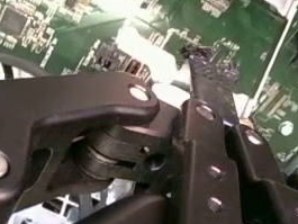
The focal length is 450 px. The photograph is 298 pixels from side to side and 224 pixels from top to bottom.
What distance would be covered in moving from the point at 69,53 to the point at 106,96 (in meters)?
0.118

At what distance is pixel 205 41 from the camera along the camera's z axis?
21.2 centimetres

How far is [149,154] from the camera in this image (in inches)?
4.56

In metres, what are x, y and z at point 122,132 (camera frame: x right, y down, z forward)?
(-0.006, 0.005, 0.112)

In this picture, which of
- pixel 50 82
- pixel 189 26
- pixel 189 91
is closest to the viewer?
pixel 50 82

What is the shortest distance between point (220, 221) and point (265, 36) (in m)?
0.147

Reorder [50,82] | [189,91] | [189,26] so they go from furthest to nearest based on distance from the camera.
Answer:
[189,26] → [189,91] → [50,82]

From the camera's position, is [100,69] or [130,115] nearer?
[130,115]

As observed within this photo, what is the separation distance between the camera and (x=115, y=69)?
0.728ft

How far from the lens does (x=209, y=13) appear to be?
20.5 cm

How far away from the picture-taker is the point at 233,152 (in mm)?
122

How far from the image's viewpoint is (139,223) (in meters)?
0.080

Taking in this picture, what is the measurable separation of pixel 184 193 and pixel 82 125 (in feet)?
0.098

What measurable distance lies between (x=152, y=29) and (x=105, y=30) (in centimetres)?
2.2

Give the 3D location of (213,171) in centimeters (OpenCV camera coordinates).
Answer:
(1.4, 1.3, 9.5)

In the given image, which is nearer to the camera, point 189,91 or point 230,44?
point 189,91

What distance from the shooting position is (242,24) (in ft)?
0.677

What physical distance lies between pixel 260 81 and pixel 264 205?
0.435 feet

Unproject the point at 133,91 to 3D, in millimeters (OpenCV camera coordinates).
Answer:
(-4, -5, 119)

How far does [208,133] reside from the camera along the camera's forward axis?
0.113 meters

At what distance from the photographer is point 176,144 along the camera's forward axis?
110 millimetres
